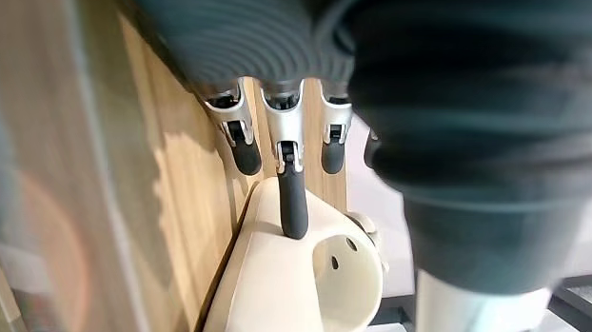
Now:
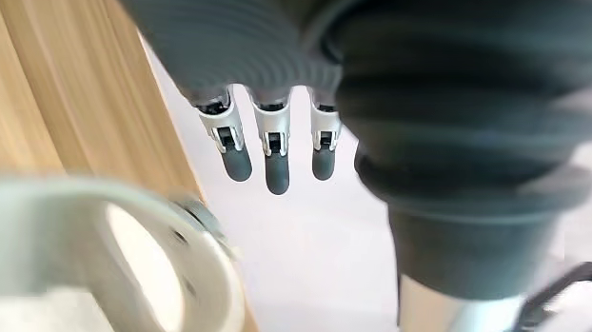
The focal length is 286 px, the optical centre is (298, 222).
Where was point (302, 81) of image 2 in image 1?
on the gripper
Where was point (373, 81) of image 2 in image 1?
on the gripper
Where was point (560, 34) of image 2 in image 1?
on the gripper
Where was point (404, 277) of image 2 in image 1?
on the gripper
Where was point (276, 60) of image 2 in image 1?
on the gripper
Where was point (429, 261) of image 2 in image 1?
on the gripper
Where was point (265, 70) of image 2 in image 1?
on the gripper
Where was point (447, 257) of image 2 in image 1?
on the gripper
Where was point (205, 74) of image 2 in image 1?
on the gripper
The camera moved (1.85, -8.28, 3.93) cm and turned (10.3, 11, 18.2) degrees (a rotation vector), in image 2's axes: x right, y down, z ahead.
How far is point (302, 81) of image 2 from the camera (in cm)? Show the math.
Same point in image 1: it moves with the camera, so can't triangulate
Depth ~ 7.0 cm
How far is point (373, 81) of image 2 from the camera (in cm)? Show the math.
Same point in image 1: it moves with the camera, so can't triangulate
Depth ~ 5.2 cm
